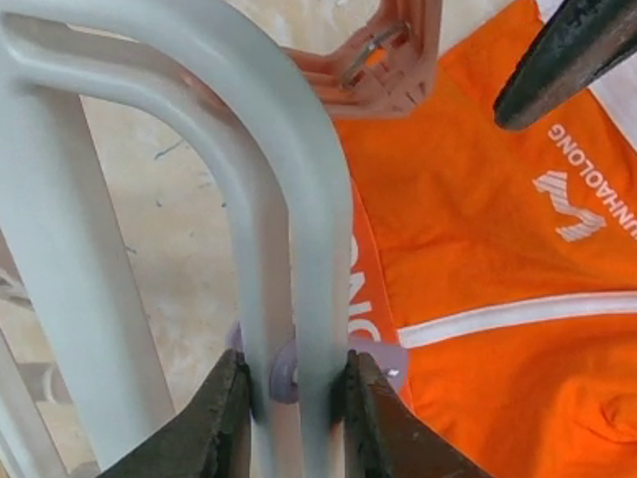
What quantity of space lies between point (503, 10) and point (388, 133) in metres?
0.070

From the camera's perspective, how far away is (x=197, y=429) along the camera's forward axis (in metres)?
0.099

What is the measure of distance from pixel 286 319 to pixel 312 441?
2.8cm

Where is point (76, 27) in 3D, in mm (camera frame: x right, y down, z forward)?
(-38, -33, 111)

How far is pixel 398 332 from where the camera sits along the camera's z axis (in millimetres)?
312

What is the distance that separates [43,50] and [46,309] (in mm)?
65

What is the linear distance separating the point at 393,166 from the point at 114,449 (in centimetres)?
17.9

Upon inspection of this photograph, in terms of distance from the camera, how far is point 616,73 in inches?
11.60

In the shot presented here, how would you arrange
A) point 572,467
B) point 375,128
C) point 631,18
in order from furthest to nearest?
point 375,128 > point 572,467 > point 631,18

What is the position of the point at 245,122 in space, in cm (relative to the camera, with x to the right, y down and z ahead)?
(-1.0, -1.6, 10.1)

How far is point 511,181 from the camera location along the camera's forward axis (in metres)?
0.299

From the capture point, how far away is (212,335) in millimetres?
344

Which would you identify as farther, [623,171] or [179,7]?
[623,171]

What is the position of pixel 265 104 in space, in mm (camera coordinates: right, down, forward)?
(-7, -18, 98)

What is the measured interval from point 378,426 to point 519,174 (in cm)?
21.8

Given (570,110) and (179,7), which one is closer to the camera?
(179,7)

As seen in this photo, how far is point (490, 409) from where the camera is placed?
297 mm

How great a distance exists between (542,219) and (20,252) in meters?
0.214

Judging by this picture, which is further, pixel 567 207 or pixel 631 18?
pixel 567 207

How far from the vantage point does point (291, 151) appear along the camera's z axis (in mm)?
101

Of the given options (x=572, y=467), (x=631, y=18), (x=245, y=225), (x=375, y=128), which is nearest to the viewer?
(x=631, y=18)

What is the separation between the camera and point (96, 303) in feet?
0.495

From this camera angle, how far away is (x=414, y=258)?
0.311 metres
